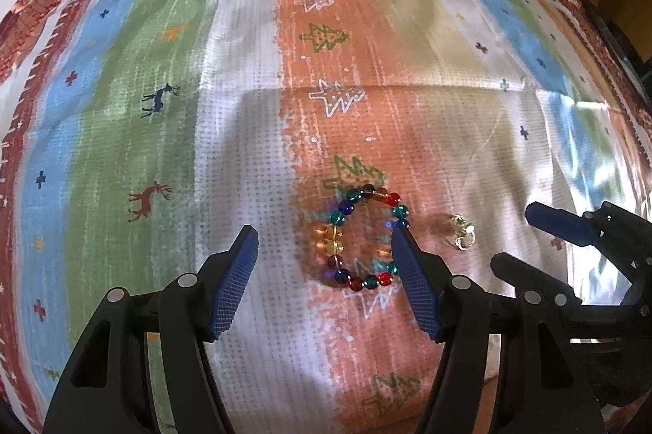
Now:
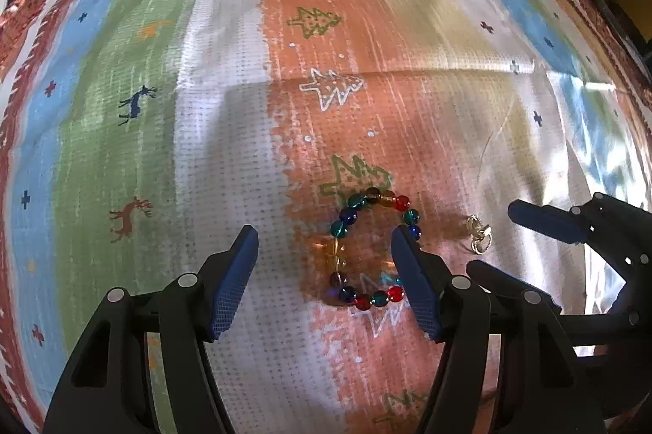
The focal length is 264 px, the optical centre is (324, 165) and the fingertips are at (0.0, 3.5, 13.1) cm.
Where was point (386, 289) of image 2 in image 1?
[376, 275]
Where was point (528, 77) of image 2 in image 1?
[517, 95]
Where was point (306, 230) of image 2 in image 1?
[309, 218]
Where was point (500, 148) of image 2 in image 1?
[486, 157]
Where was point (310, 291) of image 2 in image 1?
[310, 271]
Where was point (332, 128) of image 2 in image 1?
[335, 132]
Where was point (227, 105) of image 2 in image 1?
[244, 107]
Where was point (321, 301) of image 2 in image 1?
[318, 281]
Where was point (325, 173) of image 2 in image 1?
[327, 170]
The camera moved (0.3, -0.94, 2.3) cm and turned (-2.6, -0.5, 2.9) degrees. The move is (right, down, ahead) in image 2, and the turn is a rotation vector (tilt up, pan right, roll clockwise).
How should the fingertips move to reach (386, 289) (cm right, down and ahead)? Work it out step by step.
Match in image 1: (376, 275)
Lens distortion: too large to triangulate
Depth ≈ 13.1 cm
Right of the camera ≈ 3.4 cm
Down from the camera ≈ 6.8 cm
Offset = (right, down, depth) - fingertips = (3.4, 6.8, 13.1) - (0.0, 3.5, 13.1) = (3.4, 3.3, 0.0) cm
Between the fingers? no
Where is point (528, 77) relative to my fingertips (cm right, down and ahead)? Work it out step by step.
Match in image 1: (517, 95)
Lens distortion: too large to triangulate
Depth ≈ 20.0 cm
Right of the camera ≈ 21.1 cm
Down from the camera ≈ -9.1 cm
Offset = (right, down, depth) - fingertips = (21.1, -9.1, 20.0) - (0.0, 3.5, 13.1) = (21.1, -12.6, 6.9) cm
Between the fingers? no
